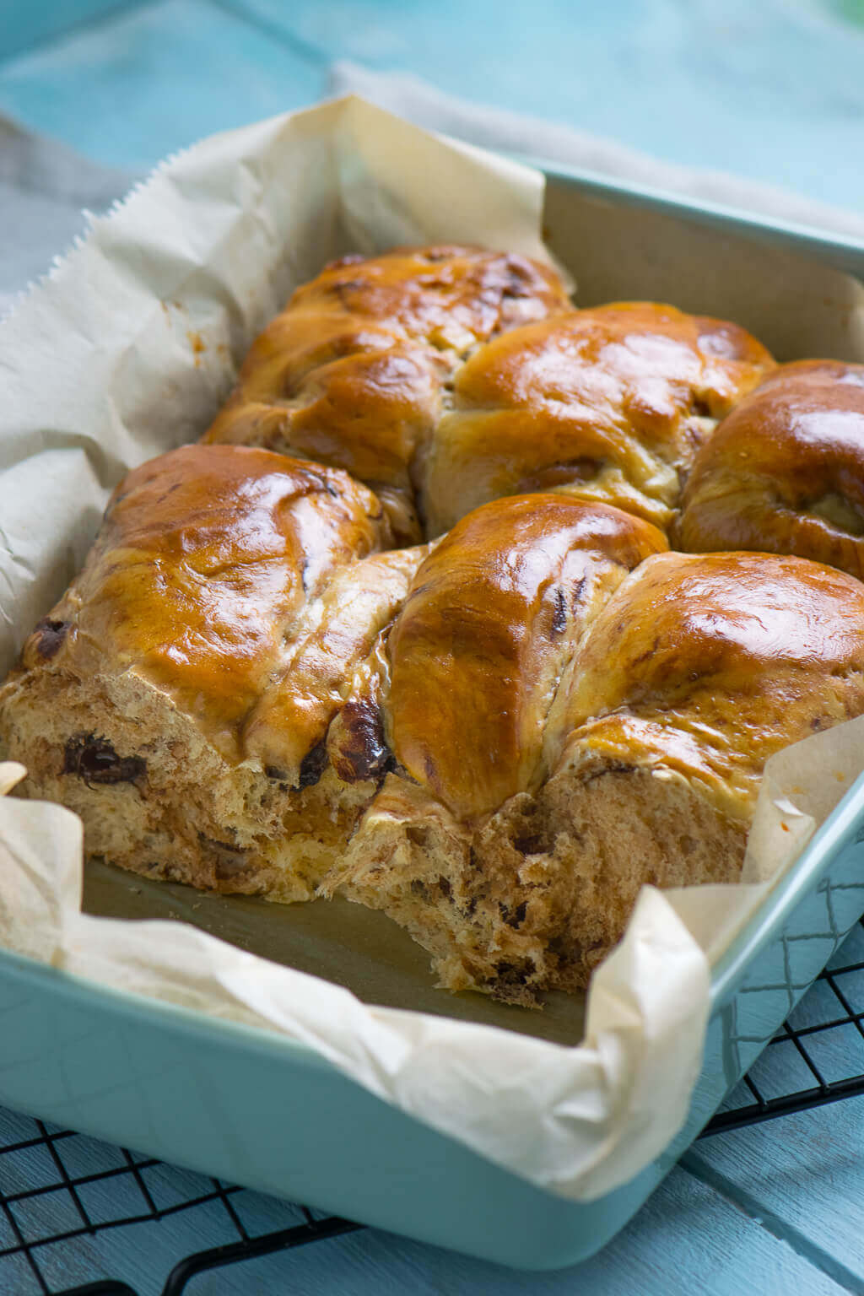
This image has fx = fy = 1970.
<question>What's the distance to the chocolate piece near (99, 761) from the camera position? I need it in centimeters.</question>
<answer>Roughly 46.3 centimeters</answer>
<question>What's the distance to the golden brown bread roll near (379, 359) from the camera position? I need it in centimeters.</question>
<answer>Roughly 51.1 centimeters</answer>
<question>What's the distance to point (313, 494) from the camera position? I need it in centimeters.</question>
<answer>Roughly 48.6 centimeters</answer>
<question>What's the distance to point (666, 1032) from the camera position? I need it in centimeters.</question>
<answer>Roughly 35.6 centimeters</answer>
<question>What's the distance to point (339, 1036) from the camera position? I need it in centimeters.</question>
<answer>Roughly 36.1 centimeters</answer>
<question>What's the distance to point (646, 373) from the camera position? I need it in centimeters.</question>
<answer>Roughly 49.9 centimeters</answer>
